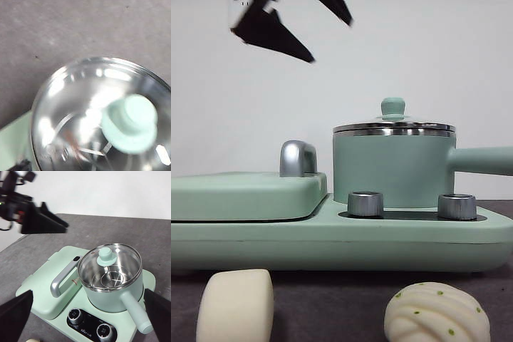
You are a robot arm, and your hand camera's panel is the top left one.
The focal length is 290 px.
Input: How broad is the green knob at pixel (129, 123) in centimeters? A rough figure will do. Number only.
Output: 4
